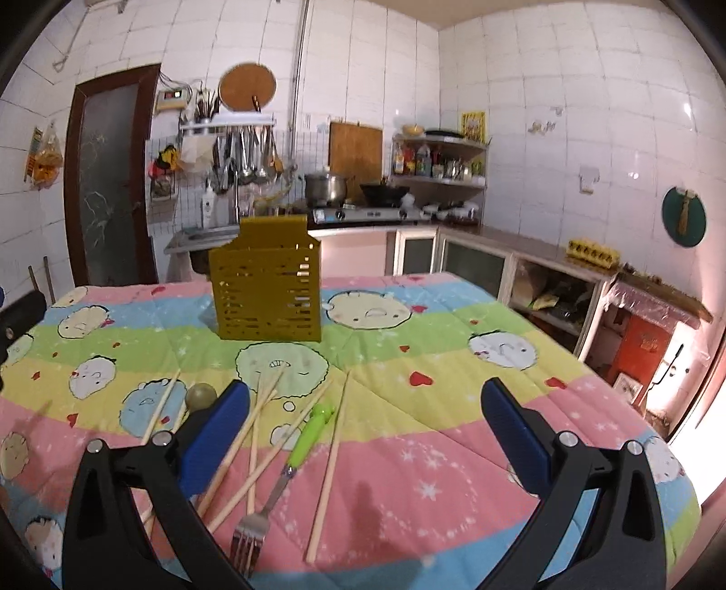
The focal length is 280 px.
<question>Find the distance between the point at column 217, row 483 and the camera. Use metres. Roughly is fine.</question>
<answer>0.16 metres</answer>
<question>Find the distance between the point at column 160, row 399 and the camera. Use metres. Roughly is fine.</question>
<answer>0.24 metres</answer>
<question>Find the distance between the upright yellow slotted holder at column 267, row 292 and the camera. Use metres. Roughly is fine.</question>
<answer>0.36 metres</answer>
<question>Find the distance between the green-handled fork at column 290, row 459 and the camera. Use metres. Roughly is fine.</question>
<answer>0.20 metres</answer>
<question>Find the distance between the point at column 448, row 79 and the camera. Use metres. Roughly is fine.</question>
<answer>1.86 metres</answer>
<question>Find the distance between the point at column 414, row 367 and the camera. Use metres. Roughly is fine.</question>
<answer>0.32 metres</answer>
